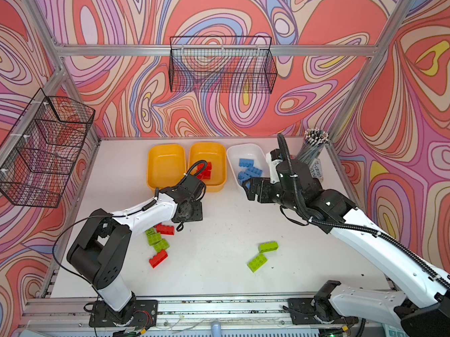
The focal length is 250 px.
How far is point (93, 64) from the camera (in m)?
0.98
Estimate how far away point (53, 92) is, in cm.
86.0
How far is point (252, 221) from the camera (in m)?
0.95
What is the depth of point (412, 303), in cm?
45.4
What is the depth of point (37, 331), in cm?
70.2
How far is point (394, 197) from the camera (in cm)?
85.4
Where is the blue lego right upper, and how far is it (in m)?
(243, 162), 1.109 m
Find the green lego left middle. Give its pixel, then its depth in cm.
(152, 239), 88.2 cm
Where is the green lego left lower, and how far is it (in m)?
(163, 245), 0.866 m
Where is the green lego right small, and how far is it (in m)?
(272, 245), 0.869 m
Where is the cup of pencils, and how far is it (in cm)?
(316, 139), 96.6 cm
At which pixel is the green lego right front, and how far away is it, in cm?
(255, 265), 83.0 cm
